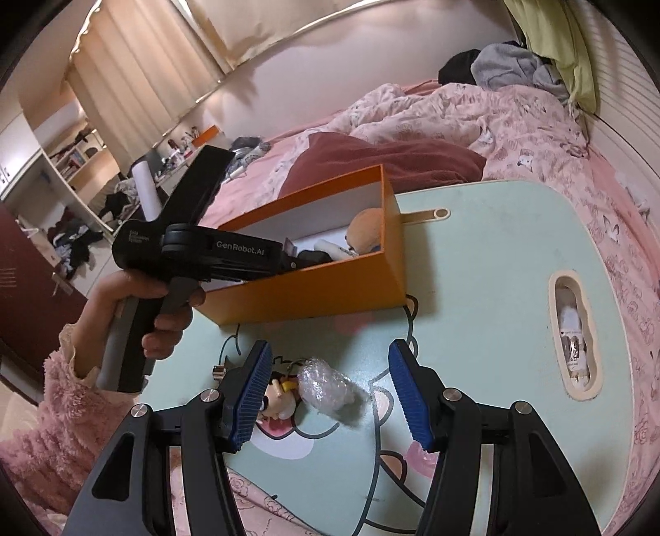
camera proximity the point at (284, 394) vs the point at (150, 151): the point at (284, 394)
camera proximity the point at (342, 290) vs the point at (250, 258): the point at (250, 258)
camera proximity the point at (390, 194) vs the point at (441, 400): the point at (441, 400)
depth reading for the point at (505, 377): 133mm
